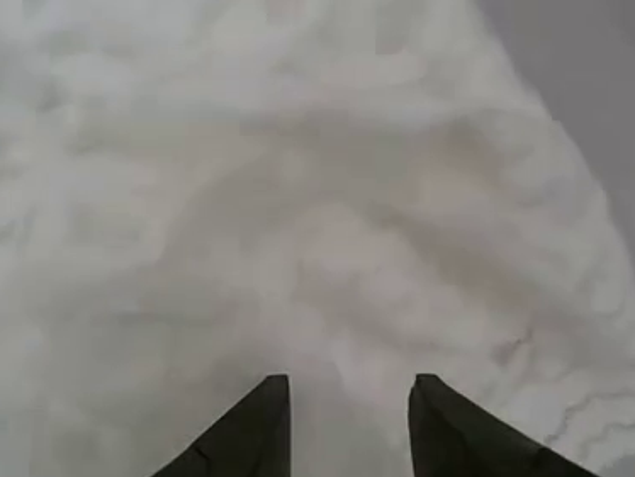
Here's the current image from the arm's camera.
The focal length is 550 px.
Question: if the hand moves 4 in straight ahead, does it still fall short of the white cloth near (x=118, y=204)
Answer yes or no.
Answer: No.

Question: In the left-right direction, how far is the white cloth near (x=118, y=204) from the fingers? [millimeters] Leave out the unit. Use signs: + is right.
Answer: -56

